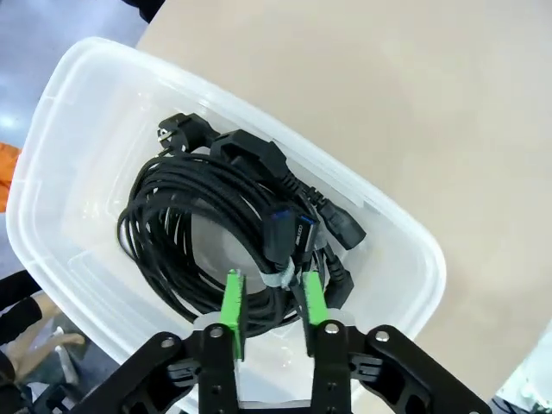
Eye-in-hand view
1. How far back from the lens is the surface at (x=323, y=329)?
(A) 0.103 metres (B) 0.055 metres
(A)
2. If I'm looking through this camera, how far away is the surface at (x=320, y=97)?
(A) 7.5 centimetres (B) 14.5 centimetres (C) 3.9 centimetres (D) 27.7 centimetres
(D)
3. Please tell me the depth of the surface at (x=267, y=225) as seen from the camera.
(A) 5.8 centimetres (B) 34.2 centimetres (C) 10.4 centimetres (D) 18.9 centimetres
(D)
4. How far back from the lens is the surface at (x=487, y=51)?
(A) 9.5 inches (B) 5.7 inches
(A)
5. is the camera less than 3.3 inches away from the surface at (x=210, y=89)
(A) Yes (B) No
(B)
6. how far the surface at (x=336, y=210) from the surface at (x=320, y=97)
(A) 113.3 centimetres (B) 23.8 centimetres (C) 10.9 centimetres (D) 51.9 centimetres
(C)
